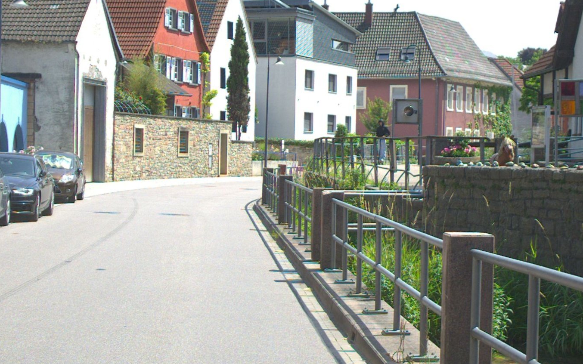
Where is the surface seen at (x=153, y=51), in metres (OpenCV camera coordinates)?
(-6.78, -6.37, 72.65)

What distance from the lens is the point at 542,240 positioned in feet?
61.8

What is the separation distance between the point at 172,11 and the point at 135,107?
6.73m

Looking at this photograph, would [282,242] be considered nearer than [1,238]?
No

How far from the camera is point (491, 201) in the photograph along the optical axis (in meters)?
20.0

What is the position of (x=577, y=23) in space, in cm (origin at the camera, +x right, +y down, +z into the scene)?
(1042, -572, 5415)

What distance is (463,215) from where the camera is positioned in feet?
67.3

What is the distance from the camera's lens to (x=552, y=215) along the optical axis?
737 inches

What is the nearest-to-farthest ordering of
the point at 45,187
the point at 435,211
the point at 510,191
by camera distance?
the point at 510,191, the point at 435,211, the point at 45,187

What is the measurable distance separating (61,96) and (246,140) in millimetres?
21383

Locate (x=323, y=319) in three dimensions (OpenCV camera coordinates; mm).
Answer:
(343, 1484, 15950)

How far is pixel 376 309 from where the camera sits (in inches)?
623

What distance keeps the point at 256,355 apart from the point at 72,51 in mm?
45347

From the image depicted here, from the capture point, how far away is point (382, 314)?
49.9 ft

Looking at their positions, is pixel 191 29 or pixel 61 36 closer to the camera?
pixel 61 36

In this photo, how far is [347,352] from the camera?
43.9ft

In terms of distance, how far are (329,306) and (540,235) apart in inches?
125

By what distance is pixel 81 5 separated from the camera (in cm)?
5847

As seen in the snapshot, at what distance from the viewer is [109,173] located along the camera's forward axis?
202 feet

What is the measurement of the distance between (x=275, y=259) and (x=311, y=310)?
7.25m

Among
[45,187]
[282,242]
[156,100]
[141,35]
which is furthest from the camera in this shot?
[141,35]

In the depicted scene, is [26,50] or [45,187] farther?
[26,50]

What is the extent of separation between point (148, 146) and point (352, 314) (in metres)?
49.8
